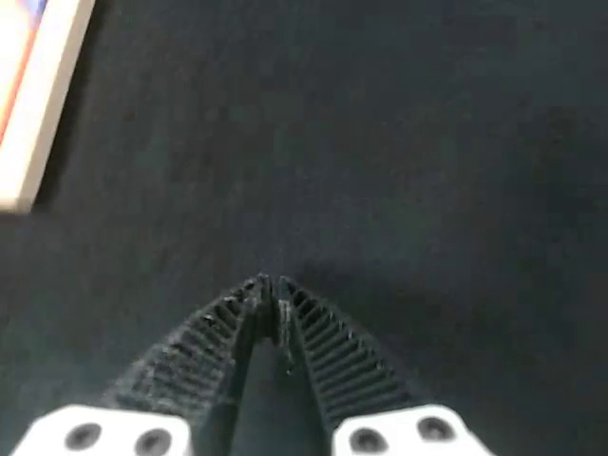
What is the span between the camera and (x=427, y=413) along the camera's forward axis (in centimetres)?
8.0

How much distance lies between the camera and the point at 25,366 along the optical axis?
143mm

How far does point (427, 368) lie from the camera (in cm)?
14.8

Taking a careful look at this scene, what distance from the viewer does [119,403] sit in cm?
8.3

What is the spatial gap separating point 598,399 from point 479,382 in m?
0.042

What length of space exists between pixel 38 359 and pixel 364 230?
4.65 inches

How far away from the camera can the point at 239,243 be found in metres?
0.151

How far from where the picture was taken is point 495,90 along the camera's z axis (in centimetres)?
16.1

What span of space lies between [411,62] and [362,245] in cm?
7.1

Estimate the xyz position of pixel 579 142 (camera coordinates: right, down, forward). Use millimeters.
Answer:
(103, -29, 159)

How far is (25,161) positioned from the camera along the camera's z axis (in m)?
0.145

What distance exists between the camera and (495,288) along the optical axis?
152 mm

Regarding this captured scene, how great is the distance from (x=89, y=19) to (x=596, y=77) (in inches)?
7.50

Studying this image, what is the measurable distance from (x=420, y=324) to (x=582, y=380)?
59 mm

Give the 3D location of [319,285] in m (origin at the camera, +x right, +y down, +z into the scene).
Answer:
(0.007, 0.022, 0.150)

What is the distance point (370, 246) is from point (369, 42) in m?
0.077

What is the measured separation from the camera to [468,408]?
0.480 feet

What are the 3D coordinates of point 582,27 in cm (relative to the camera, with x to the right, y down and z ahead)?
(11.0, -7.5, 16.6)
